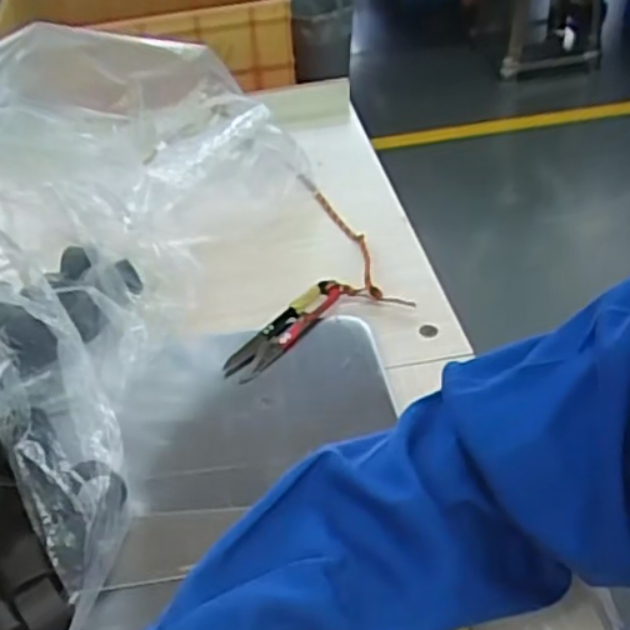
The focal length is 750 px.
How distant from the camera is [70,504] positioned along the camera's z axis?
0.37m

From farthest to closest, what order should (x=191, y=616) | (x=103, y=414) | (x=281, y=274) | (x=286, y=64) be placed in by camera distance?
(x=286, y=64) > (x=281, y=274) > (x=103, y=414) > (x=191, y=616)

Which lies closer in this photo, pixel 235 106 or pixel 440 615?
pixel 440 615

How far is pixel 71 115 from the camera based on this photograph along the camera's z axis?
517mm

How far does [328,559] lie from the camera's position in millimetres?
296

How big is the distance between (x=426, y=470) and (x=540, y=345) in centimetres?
7.5

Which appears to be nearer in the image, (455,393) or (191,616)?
(191,616)

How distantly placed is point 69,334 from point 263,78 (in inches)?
74.45

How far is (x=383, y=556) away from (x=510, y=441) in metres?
0.07

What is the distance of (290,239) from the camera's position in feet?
1.95

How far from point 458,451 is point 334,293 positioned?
0.21m

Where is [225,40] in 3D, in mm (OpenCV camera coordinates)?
(-243, -742, 2052)

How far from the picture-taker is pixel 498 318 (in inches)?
72.92

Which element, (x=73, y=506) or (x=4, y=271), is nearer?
(x=73, y=506)

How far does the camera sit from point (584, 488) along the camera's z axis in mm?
297

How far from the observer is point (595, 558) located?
0.30 meters

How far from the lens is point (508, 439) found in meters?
0.32

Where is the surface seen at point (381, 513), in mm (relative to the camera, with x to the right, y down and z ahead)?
(27, 81, 306)

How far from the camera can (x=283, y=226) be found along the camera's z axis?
603 mm

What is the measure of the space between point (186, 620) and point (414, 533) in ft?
0.32

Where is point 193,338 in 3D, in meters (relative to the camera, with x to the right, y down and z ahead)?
(-0.083, 0.016, 0.510)

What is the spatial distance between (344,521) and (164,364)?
0.739ft

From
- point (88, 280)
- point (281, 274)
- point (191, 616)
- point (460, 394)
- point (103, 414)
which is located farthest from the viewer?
point (281, 274)
